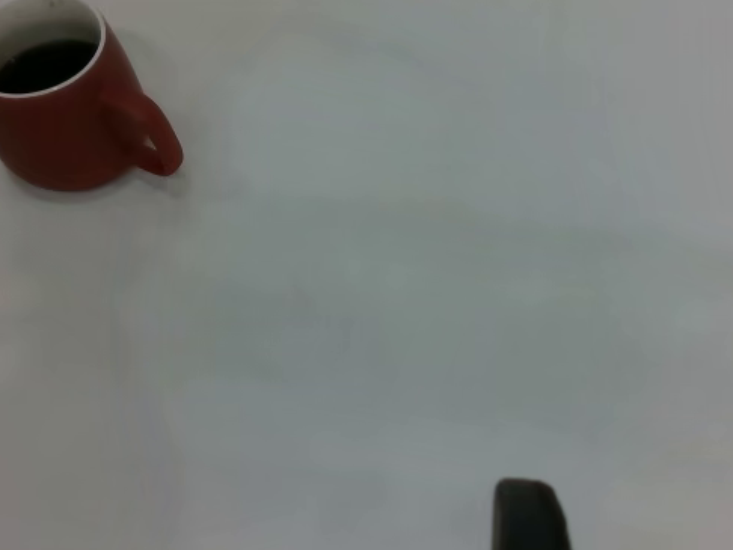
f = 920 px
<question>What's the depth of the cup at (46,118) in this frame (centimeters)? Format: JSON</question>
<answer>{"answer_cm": 52.1}</answer>
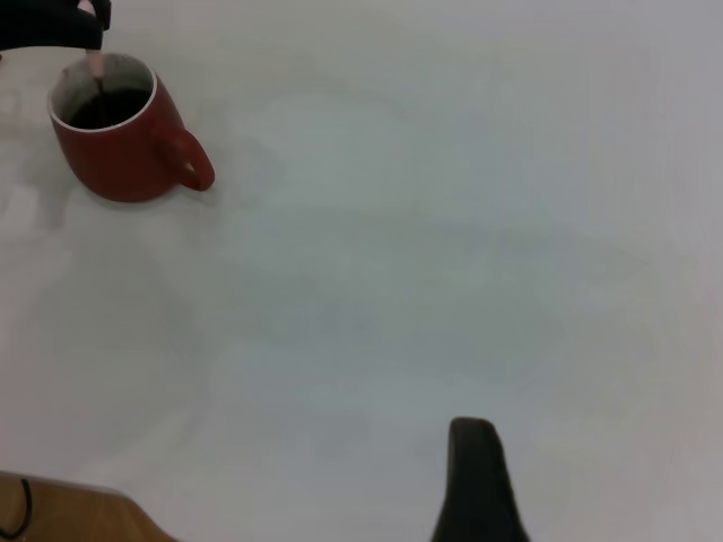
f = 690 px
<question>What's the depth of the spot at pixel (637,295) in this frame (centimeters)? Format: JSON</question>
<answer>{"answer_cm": 53.8}</answer>
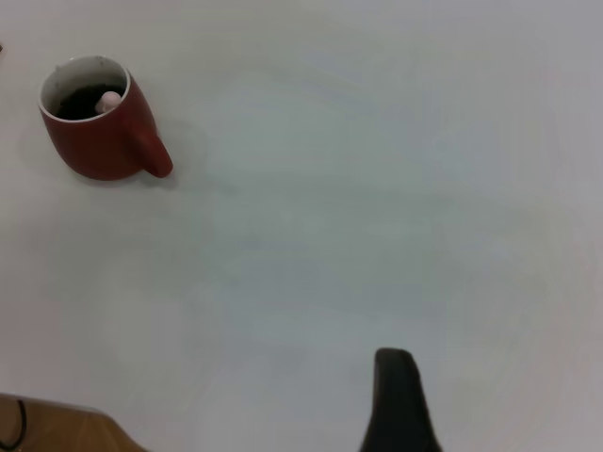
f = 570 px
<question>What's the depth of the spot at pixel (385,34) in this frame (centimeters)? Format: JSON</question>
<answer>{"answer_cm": 67.4}</answer>
